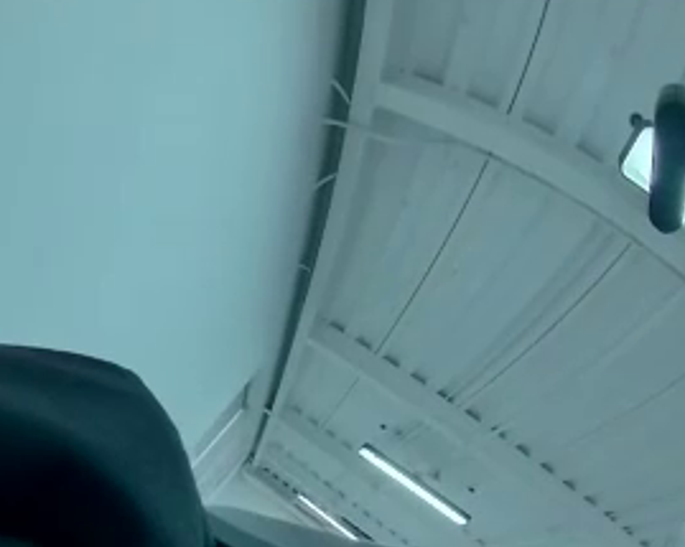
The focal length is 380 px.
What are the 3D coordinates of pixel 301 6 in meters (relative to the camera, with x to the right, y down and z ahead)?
(-0.062, -0.898, 1.236)

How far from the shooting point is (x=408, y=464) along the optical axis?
3858 millimetres

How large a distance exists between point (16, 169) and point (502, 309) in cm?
235.4

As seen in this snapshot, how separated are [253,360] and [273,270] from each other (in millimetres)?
901

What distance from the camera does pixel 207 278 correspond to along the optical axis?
144.6 centimetres

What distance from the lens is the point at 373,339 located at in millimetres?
3052

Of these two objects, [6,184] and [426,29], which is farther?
[426,29]

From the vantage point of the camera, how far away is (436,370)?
9.553 ft

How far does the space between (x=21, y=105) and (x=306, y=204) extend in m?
1.665

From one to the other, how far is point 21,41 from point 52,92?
0.113 metres

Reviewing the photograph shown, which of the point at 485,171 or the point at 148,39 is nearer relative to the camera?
the point at 148,39

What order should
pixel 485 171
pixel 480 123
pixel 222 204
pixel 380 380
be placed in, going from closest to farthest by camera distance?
pixel 222 204, pixel 480 123, pixel 485 171, pixel 380 380

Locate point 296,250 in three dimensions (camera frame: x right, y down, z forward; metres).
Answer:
(-0.261, -0.137, 2.334)

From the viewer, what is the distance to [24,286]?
616 millimetres

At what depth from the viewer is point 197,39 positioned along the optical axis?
2.784 ft

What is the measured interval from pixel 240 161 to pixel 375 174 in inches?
39.50

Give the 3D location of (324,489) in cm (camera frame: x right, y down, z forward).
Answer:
(-5.4, 306.5, 526.3)

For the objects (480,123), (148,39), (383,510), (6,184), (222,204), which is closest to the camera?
(6,184)

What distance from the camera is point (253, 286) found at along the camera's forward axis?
196.7cm

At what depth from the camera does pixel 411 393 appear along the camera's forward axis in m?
2.991

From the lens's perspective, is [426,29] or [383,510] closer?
[426,29]

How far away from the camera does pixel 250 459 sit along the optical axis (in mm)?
5598

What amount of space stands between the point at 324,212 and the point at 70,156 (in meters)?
1.697
